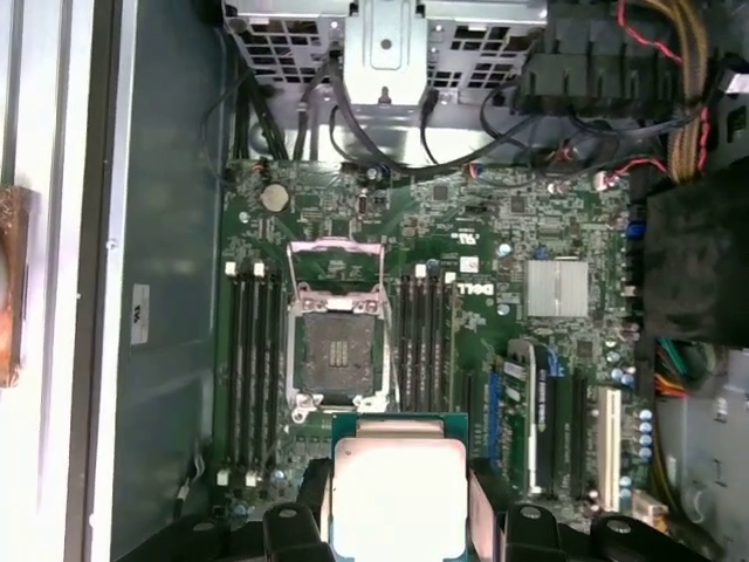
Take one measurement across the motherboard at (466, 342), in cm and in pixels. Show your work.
True span ≈ 30.7 cm
Opposite edges: (219, 337), (632, 346)
Span in pixels = sqrt((632 - 219)^2 + (346 - 337)^2) = 413 px
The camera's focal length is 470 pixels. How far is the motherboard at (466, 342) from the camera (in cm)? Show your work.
Distance from the camera = focal length * true span / span in pixels = 470 * 30.7 / 413 = 34.9 cm
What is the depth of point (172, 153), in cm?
26.3
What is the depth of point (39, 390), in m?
0.363
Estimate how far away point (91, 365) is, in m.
0.192
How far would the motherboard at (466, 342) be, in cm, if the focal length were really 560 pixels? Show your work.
Distance from the camera = focal length * true span / span in pixels = 560 * 30.7 / 413 = 41.6 cm
